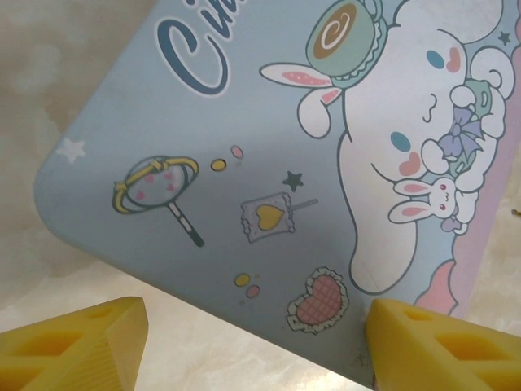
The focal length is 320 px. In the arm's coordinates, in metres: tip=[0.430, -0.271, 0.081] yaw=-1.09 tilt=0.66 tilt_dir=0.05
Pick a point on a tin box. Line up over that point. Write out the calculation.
Tin box: at (244, 122)
Spot straight below the gripper: (257, 315)
Offset right in the picture ≈ -0.008 m
Offset up in the picture ≈ 0.053 m
Picture right, in the arm's axes = (cos(yaw), sin(yaw)) = (cos(-1.09), sin(-1.09)) = (0.462, -0.887)
Picture up, in the arm's axes = (-sin(yaw), cos(yaw)) = (0.887, 0.462)
Move = offset right × picture right + offset up × picture up = -0.008 × (0.462, -0.887) + 0.053 × (0.887, 0.462) = (0.043, 0.032) m
New position = tip + move = (0.430, -0.271) + (0.043, 0.032) = (0.473, -0.239) m
Distance to move = √(0.043² + 0.032²) = 0.054 m
Already lined up (within 0.02 m)? 0.054 ≥ 0.02, so no
